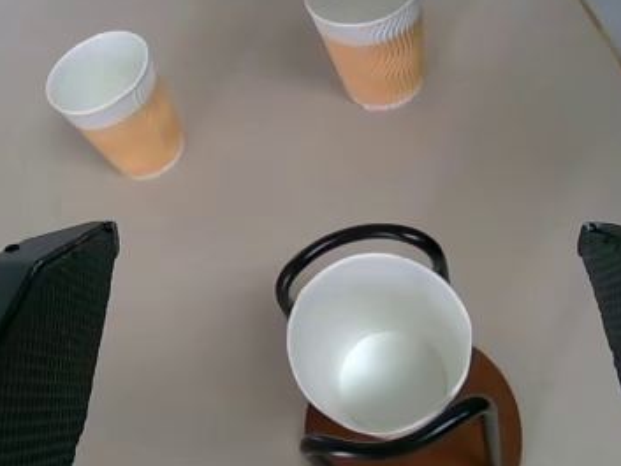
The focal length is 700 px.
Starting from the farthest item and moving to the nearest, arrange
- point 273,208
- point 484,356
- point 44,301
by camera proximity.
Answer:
1. point 273,208
2. point 484,356
3. point 44,301

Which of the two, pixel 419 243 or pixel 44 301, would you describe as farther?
pixel 419 243

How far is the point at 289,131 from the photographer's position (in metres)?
0.452

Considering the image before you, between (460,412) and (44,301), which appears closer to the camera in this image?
(44,301)

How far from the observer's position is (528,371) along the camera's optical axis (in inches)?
13.50

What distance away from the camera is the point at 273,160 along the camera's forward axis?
0.444 metres

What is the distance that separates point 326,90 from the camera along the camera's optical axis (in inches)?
18.22

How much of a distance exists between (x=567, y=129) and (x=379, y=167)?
111mm

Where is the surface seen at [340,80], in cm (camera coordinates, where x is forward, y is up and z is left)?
(46.5, 10.4, -2.0)

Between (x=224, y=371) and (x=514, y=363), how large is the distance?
0.492ft

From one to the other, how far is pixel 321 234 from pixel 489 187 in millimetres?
100

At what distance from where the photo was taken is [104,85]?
0.422 meters

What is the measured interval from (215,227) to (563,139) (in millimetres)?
213

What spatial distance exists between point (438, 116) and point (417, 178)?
4.8 cm

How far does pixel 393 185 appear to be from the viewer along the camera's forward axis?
413 millimetres

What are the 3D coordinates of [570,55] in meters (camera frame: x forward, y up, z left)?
(0.431, 0.111, -0.162)

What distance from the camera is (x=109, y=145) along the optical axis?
42.5 centimetres

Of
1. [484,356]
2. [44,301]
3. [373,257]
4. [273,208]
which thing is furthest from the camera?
[273,208]

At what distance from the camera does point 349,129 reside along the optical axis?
1.449 feet

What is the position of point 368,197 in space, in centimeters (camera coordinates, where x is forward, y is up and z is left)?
(41.2, 2.1, -3.4)

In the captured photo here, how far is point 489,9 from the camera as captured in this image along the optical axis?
0.466 meters

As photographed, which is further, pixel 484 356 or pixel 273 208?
pixel 273 208

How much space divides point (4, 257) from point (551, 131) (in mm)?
377
